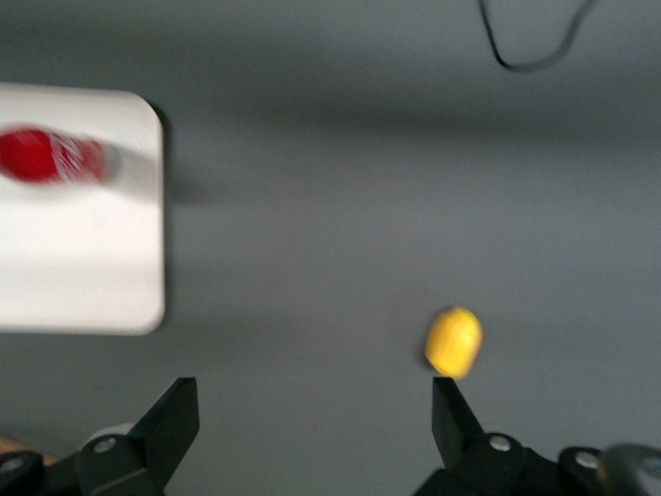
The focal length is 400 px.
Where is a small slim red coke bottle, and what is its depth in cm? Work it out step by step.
Position in the image: (35, 154)
Edge pixels: (54, 131), (54, 181)
Apparent size = 181 - 131 = 50 px
True size ≈ 4.0 cm
Depth = focal length × true size / apparent size = 400 × 4.0 / 50 = 32.0 cm
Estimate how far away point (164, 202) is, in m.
0.46
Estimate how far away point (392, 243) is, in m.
0.49
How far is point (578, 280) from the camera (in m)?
0.51
